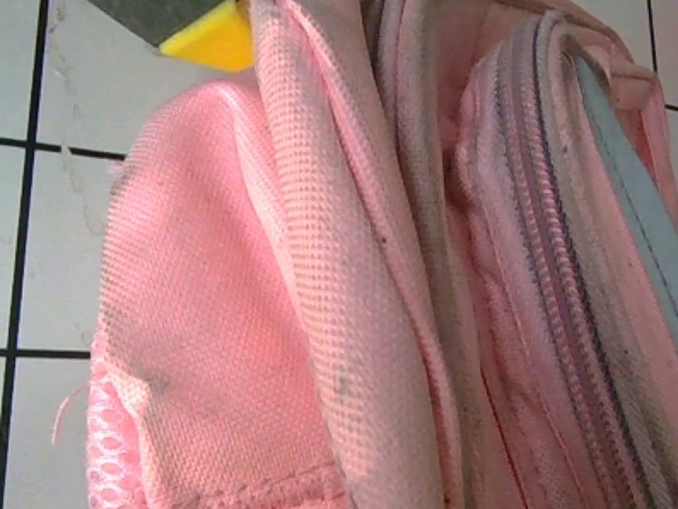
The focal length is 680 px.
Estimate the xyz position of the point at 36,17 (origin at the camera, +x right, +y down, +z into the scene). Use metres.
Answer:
(-0.147, -0.115, 0.361)

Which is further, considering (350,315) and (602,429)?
(602,429)

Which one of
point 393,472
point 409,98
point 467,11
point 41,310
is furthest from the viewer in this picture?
point 41,310

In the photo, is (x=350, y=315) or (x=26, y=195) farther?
(x=26, y=195)

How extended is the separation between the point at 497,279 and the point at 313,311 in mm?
42

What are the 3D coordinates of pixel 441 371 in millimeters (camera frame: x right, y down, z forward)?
(11, 13, 73)

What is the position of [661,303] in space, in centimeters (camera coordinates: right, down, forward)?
(5.3, 0.8, 10.4)

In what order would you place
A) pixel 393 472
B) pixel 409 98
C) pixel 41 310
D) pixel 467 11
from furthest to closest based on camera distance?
pixel 41 310, pixel 467 11, pixel 409 98, pixel 393 472

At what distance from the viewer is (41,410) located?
12.37 inches

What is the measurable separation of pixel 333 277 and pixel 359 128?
0.060 ft

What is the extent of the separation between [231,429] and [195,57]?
0.616 ft

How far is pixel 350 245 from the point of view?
0.074 metres

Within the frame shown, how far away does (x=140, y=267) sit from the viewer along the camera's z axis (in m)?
0.098

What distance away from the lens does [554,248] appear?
0.103 metres

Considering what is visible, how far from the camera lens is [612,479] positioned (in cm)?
9.8

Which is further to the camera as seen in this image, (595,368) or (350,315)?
(595,368)

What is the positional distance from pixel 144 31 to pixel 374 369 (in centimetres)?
20.9

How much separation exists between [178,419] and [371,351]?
38 millimetres

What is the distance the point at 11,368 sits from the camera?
0.315m

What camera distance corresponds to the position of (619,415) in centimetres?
9.9

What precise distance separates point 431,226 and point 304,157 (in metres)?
0.017

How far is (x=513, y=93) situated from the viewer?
0.110m

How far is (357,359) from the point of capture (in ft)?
0.229
